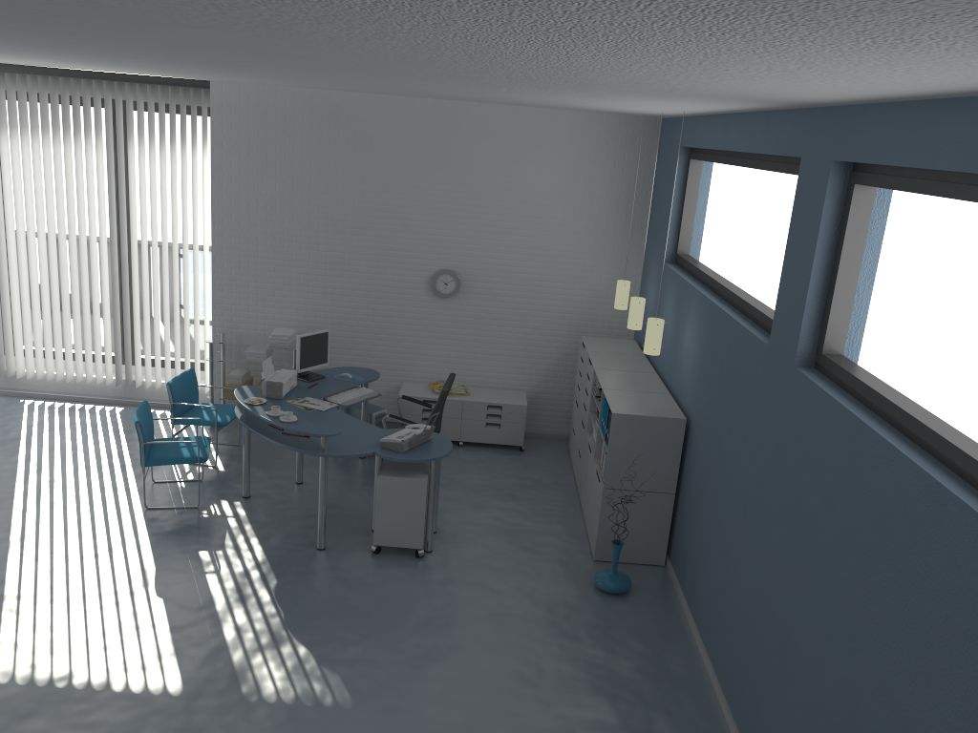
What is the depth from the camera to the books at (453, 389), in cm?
825.1
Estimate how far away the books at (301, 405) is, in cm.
672.8
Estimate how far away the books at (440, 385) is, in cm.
825.3
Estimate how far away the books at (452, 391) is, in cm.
826.4
